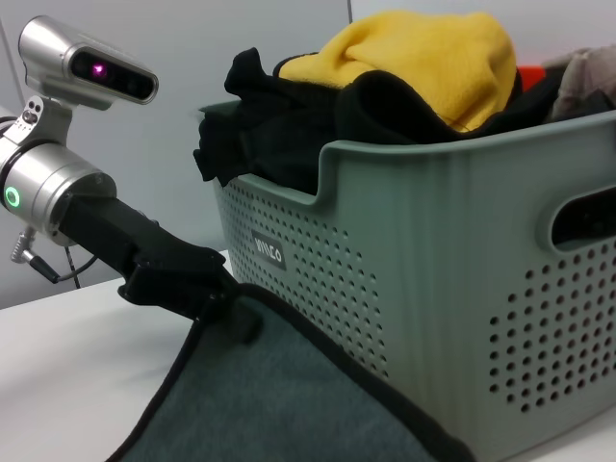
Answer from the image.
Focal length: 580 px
- camera depth of the yellow cloth at (423, 57): 45 cm
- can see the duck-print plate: NO
